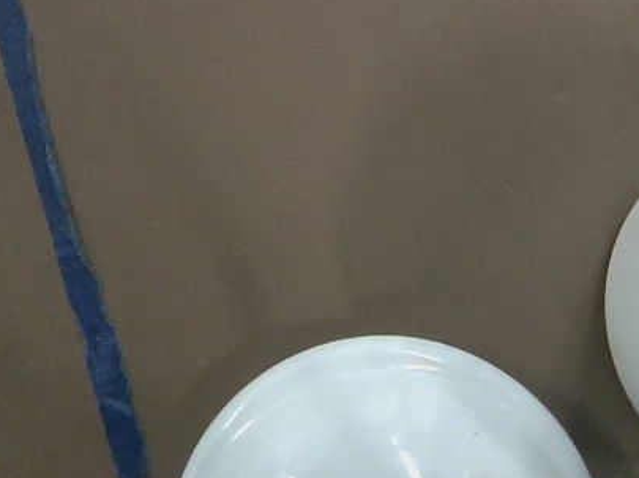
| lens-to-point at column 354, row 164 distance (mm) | 202 |
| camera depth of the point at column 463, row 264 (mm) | 201 |
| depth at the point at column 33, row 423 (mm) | 202 |
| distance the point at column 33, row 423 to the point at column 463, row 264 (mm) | 124 |
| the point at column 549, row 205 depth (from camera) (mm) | 201 |
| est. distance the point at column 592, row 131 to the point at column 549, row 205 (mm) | 24 |
